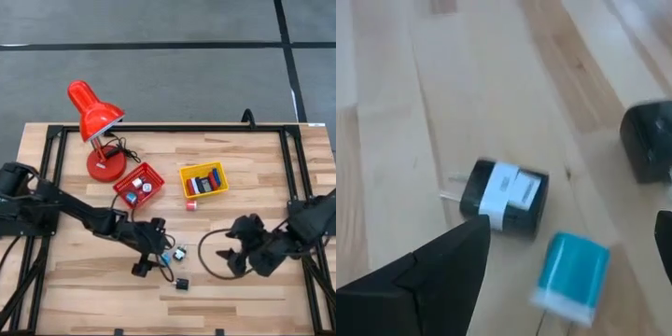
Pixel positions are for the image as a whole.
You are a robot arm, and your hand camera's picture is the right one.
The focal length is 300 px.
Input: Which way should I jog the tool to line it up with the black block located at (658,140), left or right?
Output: right
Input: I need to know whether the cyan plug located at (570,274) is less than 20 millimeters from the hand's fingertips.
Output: nope
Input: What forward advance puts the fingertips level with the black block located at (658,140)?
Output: about 65 millimeters
